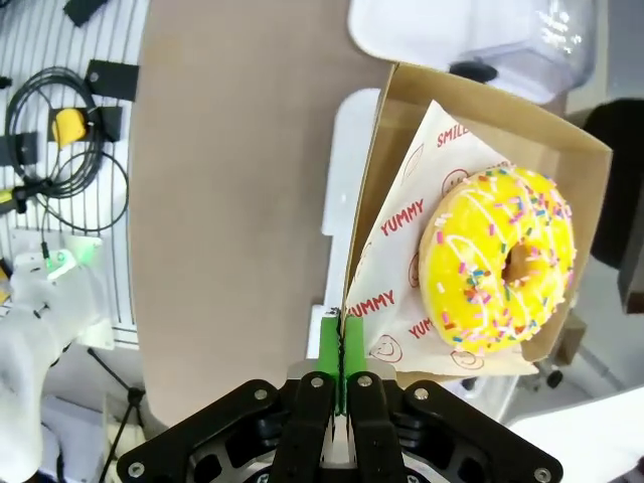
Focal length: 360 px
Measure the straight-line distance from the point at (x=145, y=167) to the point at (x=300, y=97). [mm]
My estimate is 209mm.
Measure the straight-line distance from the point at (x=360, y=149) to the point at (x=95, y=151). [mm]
My estimate is 428mm.
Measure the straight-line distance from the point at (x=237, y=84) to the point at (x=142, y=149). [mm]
My estimate is 142mm.
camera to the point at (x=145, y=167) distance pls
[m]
0.413m.
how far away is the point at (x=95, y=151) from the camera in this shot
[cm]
It's about 51.0cm away.
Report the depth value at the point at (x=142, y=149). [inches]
Maybe 16.0in.
